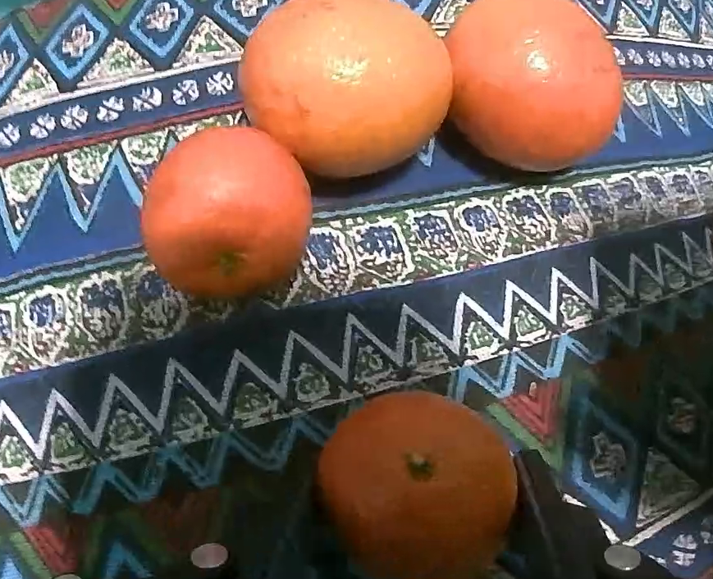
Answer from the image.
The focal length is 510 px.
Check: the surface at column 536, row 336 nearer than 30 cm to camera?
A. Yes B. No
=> A.
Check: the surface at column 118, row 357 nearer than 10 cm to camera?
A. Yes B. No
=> B.
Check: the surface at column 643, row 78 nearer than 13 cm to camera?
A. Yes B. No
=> B.
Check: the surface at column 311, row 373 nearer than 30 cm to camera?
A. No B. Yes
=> B.
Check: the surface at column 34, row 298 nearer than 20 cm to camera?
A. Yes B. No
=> A.
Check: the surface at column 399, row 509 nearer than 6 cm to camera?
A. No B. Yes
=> A.
